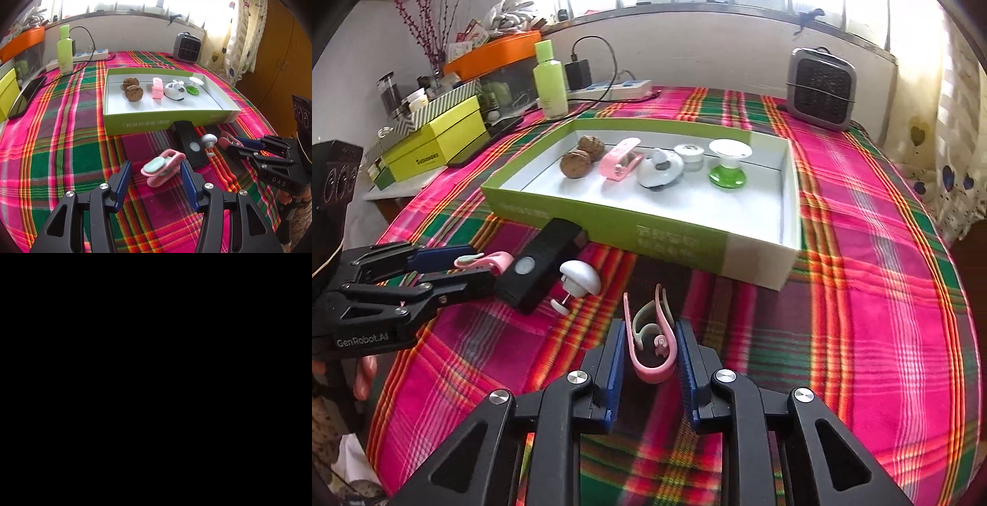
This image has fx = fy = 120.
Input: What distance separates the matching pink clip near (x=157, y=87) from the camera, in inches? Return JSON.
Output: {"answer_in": 7.9}
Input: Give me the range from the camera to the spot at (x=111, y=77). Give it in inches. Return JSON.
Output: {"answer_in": 8.6}
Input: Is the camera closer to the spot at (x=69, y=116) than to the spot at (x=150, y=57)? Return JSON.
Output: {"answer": true}
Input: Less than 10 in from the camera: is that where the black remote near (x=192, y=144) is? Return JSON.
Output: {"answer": true}
